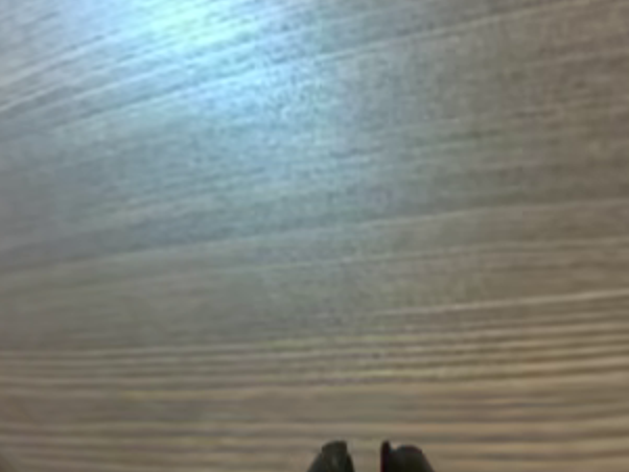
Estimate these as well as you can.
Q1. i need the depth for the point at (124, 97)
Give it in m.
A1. About 0.297 m.

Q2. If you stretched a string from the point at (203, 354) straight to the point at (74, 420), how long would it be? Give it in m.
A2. About 0.109 m.

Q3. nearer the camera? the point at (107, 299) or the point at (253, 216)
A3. The point at (253, 216).

